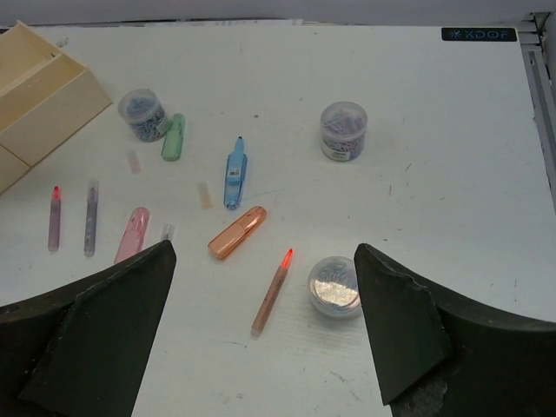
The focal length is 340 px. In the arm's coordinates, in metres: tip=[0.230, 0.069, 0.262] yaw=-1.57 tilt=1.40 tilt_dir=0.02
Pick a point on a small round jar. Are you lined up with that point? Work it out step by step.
Small round jar: at (333, 278)
Where the gripper would land if it went straight down: (304, 340)
Gap right in the image ≈ 0.034 m
Gap up in the image ≈ 0.052 m
Image right, in the arm's axes = (cos(yaw), sin(yaw)) = (cos(-1.57), sin(-1.57)) = (0.001, -1.000)
Image up, in the arm's axes = (-sin(yaw), cos(yaw)) = (1.000, 0.001)
Move = gap right × image right + gap up × image up = 0.034 × (0.001, -1.000) + 0.052 × (1.000, 0.001) = (0.052, -0.034) m
New position = tip + move = (0.230, 0.069) + (0.052, -0.034) = (0.282, 0.035) m
Length of the move = √(0.052² + (-0.034)²) = 0.062 m
Lined up (within 0.02 m)? 0.062 ≥ 0.02, so no
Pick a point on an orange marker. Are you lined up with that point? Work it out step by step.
Orange marker: at (281, 274)
Where the gripper would land if it went straight down: (304, 340)
Gap right in the image ≈ -0.025 m
Gap up in the image ≈ 0.073 m
Image right, in the arm's axes = (cos(yaw), sin(yaw)) = (cos(-1.57), sin(-1.57)) = (0.001, -1.000)
Image up, in the arm's axes = (-sin(yaw), cos(yaw)) = (1.000, 0.001)
Move = gap right × image right + gap up × image up = -0.025 × (0.001, -1.000) + 0.073 × (1.000, 0.001) = (0.073, 0.025) m
New position = tip + move = (0.230, 0.069) + (0.073, 0.025) = (0.303, 0.094) m
Length of the move = √(0.073² + 0.025²) = 0.077 m
Lined up (within 0.02 m)? 0.077 ≥ 0.02, so no
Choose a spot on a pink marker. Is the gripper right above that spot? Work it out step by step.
Pink marker: at (134, 234)
Where the gripper would land if it went straight down: (304, 340)
Gap right in the image ≈ -0.215 m
Gap up in the image ≈ 0.131 m
Image right, in the arm's axes = (cos(yaw), sin(yaw)) = (cos(-1.57), sin(-1.57)) = (0.001, -1.000)
Image up, in the arm's axes = (-sin(yaw), cos(yaw)) = (1.000, 0.001)
Move = gap right × image right + gap up × image up = -0.215 × (0.001, -1.000) + 0.131 × (1.000, 0.001) = (0.131, 0.215) m
New position = tip + move = (0.230, 0.069) + (0.131, 0.215) = (0.361, 0.284) m
Length of the move = √(0.131² + 0.215²) = 0.252 m
Lined up (within 0.02 m)? 0.252 ≥ 0.02, so no
